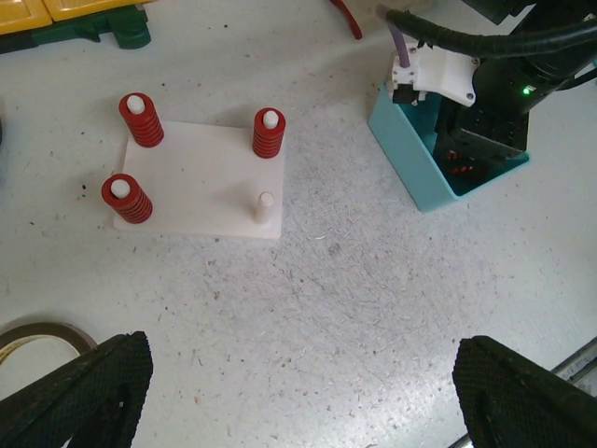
1. Compute the depth of the point at (450, 394) in camera coordinates.
A) 16.6 centimeters B) 36.3 centimeters
B)
2. How far is the point at (532, 322) to the point at (131, 79)?
A) 51.9 centimeters B) 24.0 centimeters
A)
3. The point at (532, 322) is how far from the camera?
A) 82.4 centimeters B) 19.5 centimeters C) 9.5 centimeters D) 40.1 centimeters
D)
